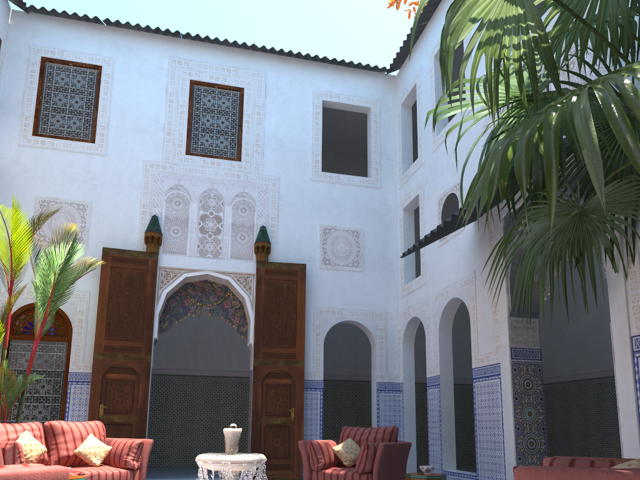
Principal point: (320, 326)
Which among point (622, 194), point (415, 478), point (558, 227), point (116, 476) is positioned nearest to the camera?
point (622, 194)

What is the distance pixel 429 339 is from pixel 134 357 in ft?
10.2

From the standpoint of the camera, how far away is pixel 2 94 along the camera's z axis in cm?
600

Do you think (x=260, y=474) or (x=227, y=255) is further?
(x=227, y=255)

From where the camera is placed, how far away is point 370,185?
22.6 ft

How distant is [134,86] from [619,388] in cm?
594

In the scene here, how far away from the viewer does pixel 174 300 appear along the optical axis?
6.34m

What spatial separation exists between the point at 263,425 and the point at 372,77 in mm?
4696

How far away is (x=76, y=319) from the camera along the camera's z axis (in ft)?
18.9

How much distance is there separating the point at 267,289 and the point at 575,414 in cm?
522

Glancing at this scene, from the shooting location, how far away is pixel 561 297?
28.7 ft

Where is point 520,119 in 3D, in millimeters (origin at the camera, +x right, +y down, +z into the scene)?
(1081, -1119, 2953)

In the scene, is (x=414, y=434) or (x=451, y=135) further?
(x=414, y=434)

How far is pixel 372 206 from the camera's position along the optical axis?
22.5 feet

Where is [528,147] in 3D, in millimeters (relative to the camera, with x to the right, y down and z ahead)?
(688, -590, 1808)

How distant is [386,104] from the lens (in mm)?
7156

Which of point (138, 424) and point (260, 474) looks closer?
point (260, 474)

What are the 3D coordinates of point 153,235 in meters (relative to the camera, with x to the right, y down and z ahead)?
(-1.82, -0.99, 6.00)

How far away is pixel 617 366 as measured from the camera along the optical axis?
3244mm

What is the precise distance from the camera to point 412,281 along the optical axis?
635cm

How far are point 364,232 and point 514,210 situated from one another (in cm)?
362

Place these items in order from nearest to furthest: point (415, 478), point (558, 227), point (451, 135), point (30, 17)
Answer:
point (558, 227) < point (415, 478) < point (451, 135) < point (30, 17)

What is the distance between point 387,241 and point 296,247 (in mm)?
1161
